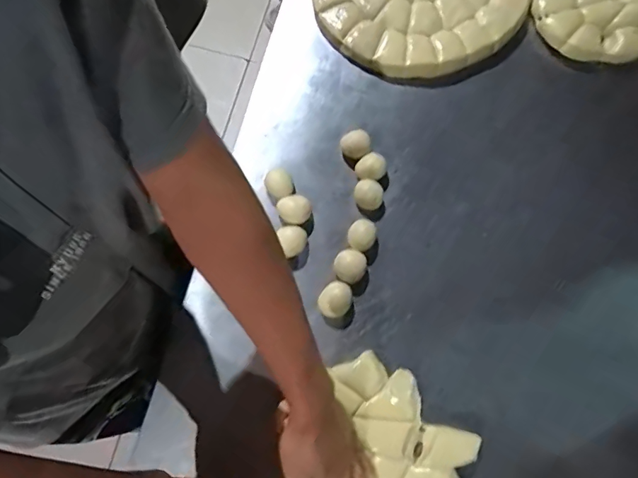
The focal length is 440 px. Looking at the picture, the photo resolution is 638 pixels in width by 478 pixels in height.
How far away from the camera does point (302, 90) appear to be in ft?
2.064

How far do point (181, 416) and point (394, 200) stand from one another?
1.233 feet

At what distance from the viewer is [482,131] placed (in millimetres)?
601

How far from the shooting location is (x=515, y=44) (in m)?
0.638

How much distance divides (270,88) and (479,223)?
342 millimetres

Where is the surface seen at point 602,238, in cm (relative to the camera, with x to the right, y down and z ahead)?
(35.1, 0.0, 55.1)

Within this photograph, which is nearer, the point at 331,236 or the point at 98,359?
the point at 98,359

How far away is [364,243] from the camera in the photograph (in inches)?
22.18

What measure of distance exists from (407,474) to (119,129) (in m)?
0.461

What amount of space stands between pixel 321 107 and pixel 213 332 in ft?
1.102

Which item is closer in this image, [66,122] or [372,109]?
[66,122]

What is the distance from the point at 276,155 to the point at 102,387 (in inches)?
14.20

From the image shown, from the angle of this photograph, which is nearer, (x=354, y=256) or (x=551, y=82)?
(x=354, y=256)

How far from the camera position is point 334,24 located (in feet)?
2.062

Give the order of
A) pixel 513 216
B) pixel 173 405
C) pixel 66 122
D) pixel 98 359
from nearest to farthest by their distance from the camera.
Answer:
1. pixel 66 122
2. pixel 98 359
3. pixel 173 405
4. pixel 513 216

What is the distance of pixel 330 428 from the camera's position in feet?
1.461

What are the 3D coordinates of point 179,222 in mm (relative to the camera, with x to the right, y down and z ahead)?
(-102, -12, 324)

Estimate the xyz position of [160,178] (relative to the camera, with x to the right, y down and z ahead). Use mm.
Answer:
(-104, -40, 292)

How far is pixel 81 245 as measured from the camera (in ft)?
1.086

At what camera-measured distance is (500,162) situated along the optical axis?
0.589 meters

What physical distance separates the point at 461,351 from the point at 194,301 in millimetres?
331

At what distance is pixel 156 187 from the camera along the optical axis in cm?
29.7

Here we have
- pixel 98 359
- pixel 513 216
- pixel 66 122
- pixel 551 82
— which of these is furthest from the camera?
pixel 551 82
